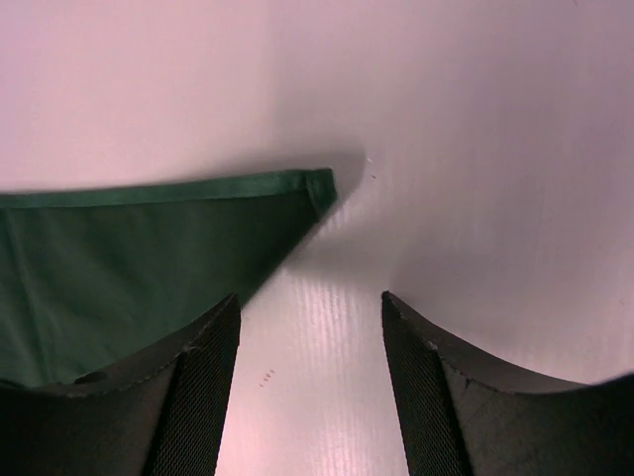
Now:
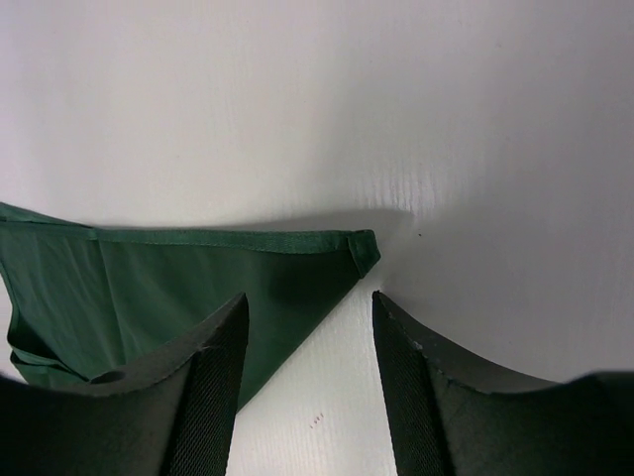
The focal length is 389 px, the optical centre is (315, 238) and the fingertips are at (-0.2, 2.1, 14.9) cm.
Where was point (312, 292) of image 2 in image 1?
[265, 239]
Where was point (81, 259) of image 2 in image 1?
out of view
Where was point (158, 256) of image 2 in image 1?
[83, 220]
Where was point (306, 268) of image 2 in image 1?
[259, 213]
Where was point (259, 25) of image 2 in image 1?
out of view
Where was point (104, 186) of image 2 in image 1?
[13, 145]
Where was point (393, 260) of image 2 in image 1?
[351, 201]
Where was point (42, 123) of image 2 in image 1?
out of view
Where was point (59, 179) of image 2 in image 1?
out of view
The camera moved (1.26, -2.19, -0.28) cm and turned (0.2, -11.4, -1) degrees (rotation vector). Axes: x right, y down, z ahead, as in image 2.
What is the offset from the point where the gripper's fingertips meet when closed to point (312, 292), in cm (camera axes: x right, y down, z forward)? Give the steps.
Same point in image 1: (265, 239)
Lens distortion: small
With the camera's turn undone = (265, 239) rotated by (-0.2, 11.4, 1) degrees = (343, 240)
Disparity in y = 240 - 292 = -52 px
Pixels from centre = 240 - 238 = 2 px
Depth = (focal length * move down - pixels from centre * move ahead) / disparity = (389 * (-2.19) - 2 * (-0.28)) / (-52) = (-851.91 - (-0.56)) / (-52) = -851.35 / (-52) = 16.4 cm
Right of the camera = (x - centre x) * depth / focal length = (312 - 315) * 16.4 / 389 = -0.1 cm
Down from the camera = (y - centre y) * depth / focal length = (292 - 238) * 16.4 / 389 = 2.3 cm
Offset = (right, down, depth) - fingertips = (-0.1, 2.3, 16.4) - (-0.2, 2.1, 14.9) = (0.1, 0.2, 1.5) cm
Between the fingers? maybe
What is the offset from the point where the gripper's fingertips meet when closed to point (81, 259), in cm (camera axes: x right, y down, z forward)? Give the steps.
Same point in image 1: out of view, so can't triangulate
Estimated depth: about 29.5 cm
Right of the camera: about -17.9 cm
Down from the camera: about 1.6 cm
Offset = (right, down, depth) - fingertips = (-17.9, 1.6, 29.5) - (-0.2, 2.1, 14.9) = (-17.7, -0.5, 14.6) cm
Between the fingers? no
